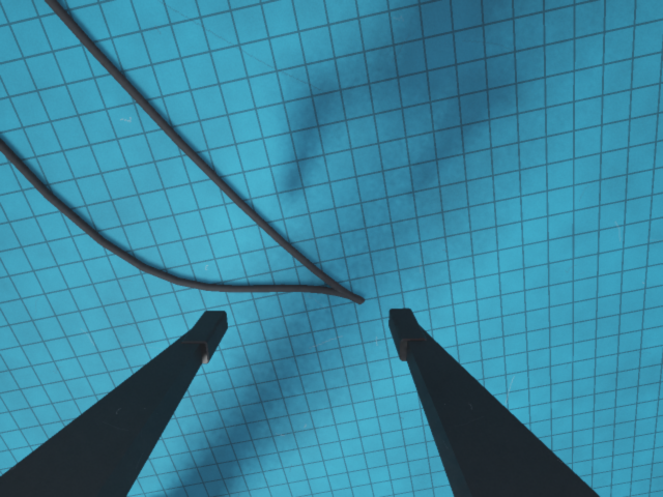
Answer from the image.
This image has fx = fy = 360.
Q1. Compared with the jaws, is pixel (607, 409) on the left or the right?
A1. right

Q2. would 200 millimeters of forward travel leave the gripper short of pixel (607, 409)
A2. no

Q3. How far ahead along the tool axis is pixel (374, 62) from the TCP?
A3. 80 millimeters

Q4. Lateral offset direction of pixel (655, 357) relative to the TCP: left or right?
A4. right

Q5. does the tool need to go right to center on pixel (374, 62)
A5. yes

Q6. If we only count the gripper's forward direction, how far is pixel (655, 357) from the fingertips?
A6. 92 millimeters

